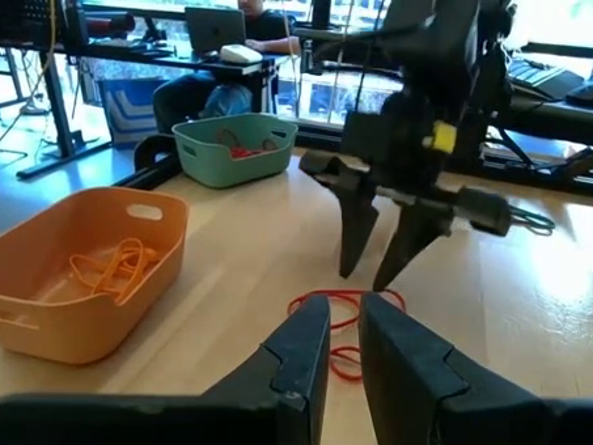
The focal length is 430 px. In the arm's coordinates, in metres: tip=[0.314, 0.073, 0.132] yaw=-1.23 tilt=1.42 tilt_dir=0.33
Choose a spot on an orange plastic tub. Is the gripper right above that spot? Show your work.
Orange plastic tub: pixel (56, 322)
Going straight down, the gripper lands: below the picture
Error right in the picture ≈ -0.145 m
Error up in the picture ≈ 0.100 m
Picture right, in the arm's axes = (cos(yaw), sin(yaw)) = (cos(-1.23), sin(-1.23)) = (0.334, -0.942)
Picture up, in the arm's axes = (-sin(yaw), cos(yaw)) = (0.942, 0.334)
Move = error right × picture right + error up × picture up = -0.145 × (0.334, -0.942) + 0.100 × (0.942, 0.334) = (0.046, 0.170) m
New position = tip + move = (0.314, 0.073) + (0.046, 0.170) = (0.360, 0.243) m
Length of the move = √(0.046² + 0.170²) = 0.176 m
Lined up (within 0.02 m)? 0.176 ≥ 0.02, so no
